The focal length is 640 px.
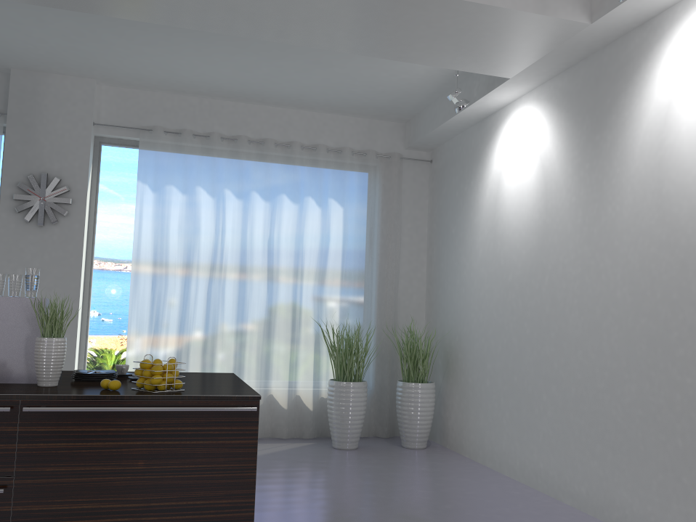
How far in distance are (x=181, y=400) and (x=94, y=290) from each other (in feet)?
12.3

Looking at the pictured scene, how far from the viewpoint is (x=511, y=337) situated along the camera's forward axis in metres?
5.44

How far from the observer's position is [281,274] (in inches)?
266

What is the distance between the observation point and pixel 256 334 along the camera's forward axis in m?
6.60

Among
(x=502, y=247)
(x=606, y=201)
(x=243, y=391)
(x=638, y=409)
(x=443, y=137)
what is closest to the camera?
(x=243, y=391)

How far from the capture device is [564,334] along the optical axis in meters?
4.73

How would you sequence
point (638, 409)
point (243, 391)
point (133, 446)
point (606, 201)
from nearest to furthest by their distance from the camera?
point (133, 446), point (243, 391), point (638, 409), point (606, 201)

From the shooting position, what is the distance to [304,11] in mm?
4135

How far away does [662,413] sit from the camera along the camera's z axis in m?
3.76

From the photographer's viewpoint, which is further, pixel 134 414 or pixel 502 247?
pixel 502 247

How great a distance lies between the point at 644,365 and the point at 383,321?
11.1 feet

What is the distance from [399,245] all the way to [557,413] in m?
2.87

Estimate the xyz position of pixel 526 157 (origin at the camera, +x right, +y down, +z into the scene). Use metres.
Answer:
(1.49, -0.87, 5.38)

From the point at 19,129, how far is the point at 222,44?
223cm

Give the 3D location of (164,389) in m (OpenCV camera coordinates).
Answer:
(-0.92, 0.64, 3.21)

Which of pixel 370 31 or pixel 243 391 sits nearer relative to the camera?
pixel 243 391

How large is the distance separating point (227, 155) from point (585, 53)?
365 centimetres

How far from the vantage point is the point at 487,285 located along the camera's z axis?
19.3 ft

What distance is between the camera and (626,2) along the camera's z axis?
12.7 ft

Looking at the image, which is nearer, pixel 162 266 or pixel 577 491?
pixel 577 491

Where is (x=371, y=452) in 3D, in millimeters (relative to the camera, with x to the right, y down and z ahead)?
(224, 1822, 6105)

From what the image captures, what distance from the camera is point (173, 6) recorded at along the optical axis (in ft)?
13.6

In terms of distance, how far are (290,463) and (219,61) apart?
11.8ft
